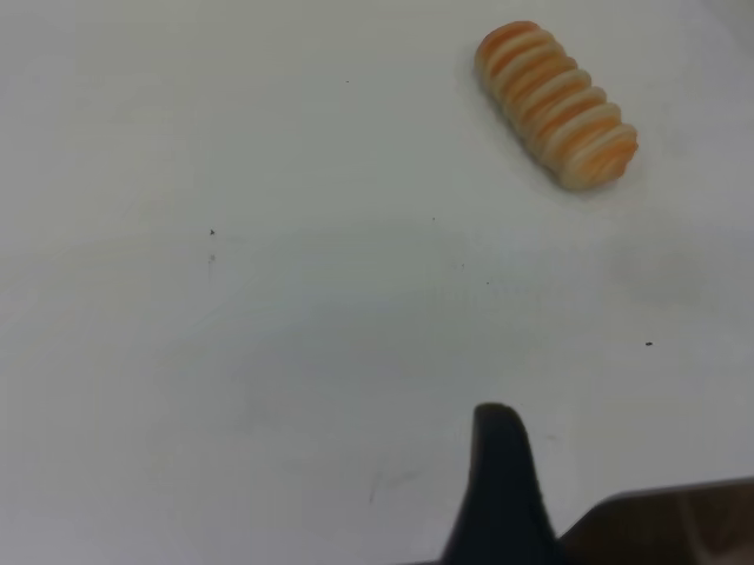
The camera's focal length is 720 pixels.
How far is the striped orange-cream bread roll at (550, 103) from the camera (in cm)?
54.4
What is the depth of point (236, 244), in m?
0.497
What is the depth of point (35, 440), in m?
0.434
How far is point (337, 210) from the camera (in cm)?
51.0
